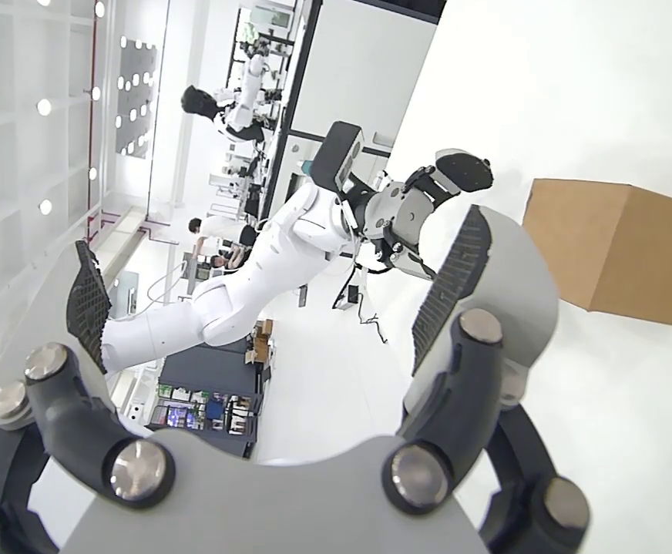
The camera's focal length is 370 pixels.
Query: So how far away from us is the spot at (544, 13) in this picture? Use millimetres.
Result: approximately 420 mm
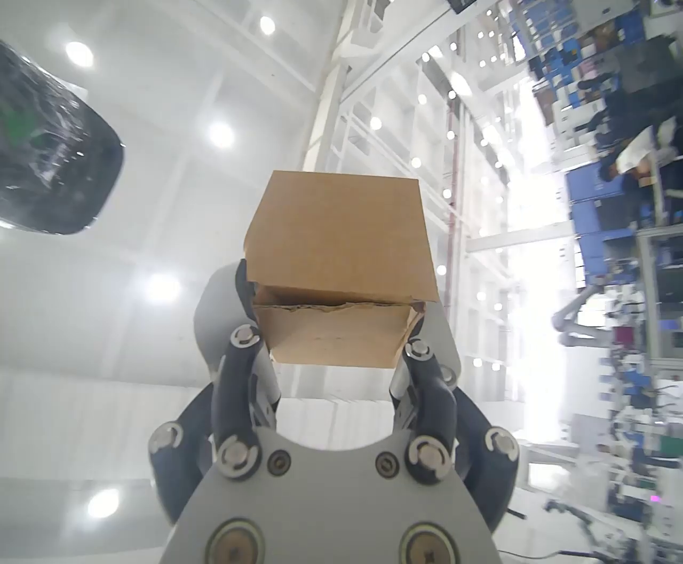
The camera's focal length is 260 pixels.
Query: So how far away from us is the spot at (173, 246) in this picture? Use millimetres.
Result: approximately 7021 mm
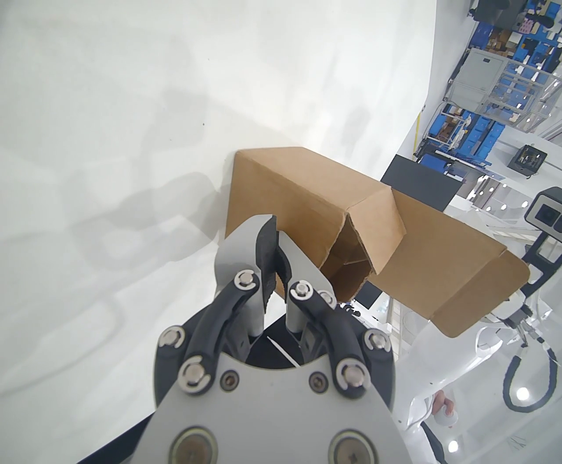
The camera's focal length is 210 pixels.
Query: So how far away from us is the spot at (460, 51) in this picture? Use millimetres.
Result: approximately 3604 mm
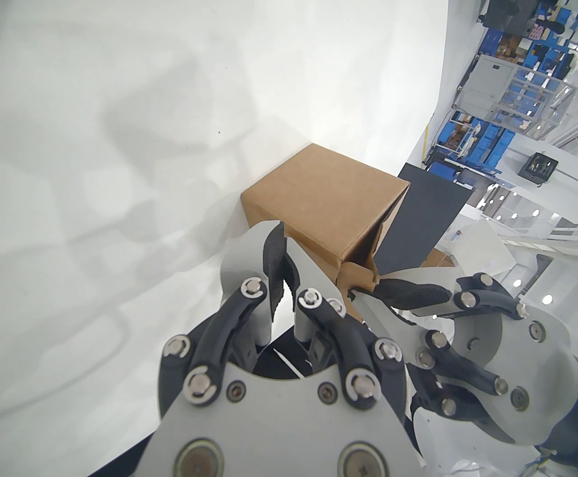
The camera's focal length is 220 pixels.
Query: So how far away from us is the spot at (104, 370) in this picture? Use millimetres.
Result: approximately 135 mm
